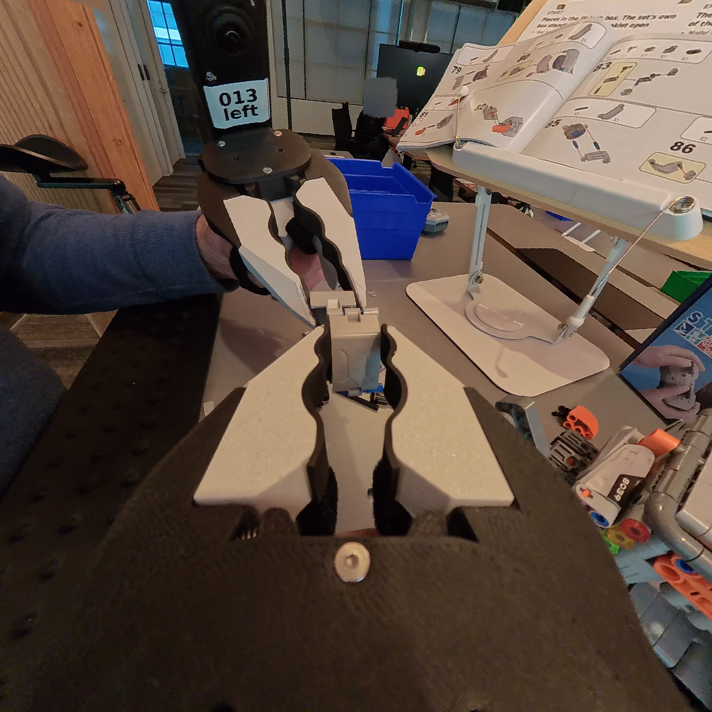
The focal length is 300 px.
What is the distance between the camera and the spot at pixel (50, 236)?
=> 279 mm
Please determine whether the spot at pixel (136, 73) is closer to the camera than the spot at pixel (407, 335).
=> nope
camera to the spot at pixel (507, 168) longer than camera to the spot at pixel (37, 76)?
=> nope
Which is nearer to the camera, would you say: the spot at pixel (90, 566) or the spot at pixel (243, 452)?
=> the spot at pixel (243, 452)
